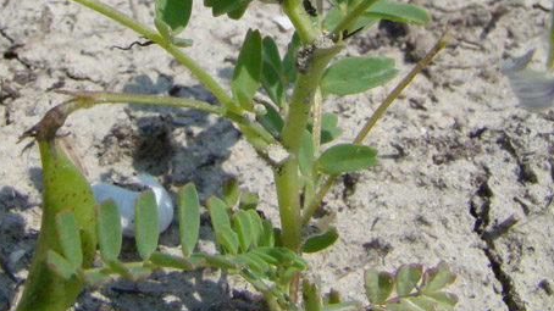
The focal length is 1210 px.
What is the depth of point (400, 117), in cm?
21.2
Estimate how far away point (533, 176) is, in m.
0.196
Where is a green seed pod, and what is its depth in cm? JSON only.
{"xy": [42, 277], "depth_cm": 15.5}
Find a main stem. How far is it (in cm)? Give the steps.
Location: (293, 145)
Opposite edges: (283, 243), (312, 48)
Span in the image = sqrt((312 - 283)^2 + (243 - 48)^2) = 197 px
Physical span ≈ 2.8 cm
Depth = focal length * physical span / span in the image = 1210 * 2.8 / 197 = 17.2 cm
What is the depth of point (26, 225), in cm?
19.1
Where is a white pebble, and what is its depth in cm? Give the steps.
Location: (131, 201)
Opposite edges: (92, 189), (173, 210)
Span in the image = sqrt((173 - 92)^2 + (210 - 189)^2) = 84 px
Physical span ≈ 1.3 cm
Depth = focal length * physical span / span in the image = 1210 * 1.3 / 84 = 18.7 cm
